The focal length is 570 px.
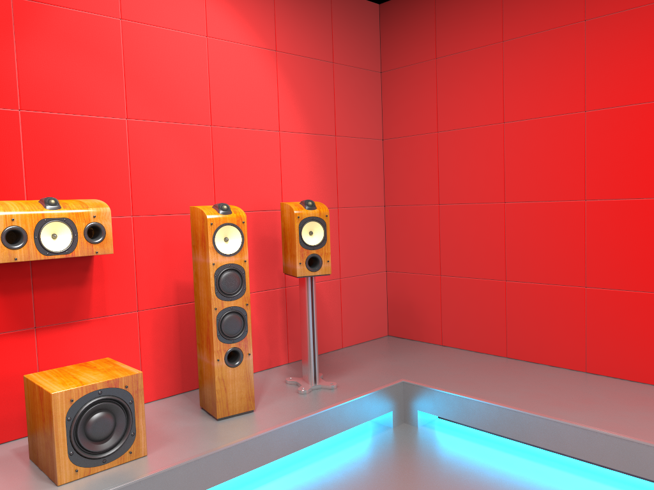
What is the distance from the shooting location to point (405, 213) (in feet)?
13.7

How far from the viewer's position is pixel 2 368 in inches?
100

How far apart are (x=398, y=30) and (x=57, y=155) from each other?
2546 mm

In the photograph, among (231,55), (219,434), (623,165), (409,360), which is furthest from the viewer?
(409,360)

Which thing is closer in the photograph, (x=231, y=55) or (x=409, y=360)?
(x=231, y=55)

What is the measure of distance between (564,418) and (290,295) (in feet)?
5.83

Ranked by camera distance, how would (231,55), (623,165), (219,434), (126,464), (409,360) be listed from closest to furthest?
(126,464), (219,434), (623,165), (231,55), (409,360)

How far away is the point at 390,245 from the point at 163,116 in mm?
1977

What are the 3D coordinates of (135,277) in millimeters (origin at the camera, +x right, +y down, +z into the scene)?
(-1002, 169, 2966)

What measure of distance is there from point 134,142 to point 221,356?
1.19 m

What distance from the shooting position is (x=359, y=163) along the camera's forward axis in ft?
13.5

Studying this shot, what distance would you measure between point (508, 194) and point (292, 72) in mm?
1582

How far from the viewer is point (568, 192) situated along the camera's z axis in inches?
129

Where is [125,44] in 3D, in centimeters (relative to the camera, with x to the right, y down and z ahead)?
(-103, -102, 289)

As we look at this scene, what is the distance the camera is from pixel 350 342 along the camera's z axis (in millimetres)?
4096

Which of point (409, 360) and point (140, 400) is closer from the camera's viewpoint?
point (140, 400)

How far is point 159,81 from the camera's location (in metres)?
3.02

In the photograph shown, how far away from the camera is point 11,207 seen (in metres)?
2.37

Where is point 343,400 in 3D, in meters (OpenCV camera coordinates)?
(0.09, 0.81, 2.95)

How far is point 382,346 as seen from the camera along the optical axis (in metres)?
4.07

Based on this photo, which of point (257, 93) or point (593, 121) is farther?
point (257, 93)

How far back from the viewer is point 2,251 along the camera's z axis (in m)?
2.32

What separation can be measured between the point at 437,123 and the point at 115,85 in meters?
2.11
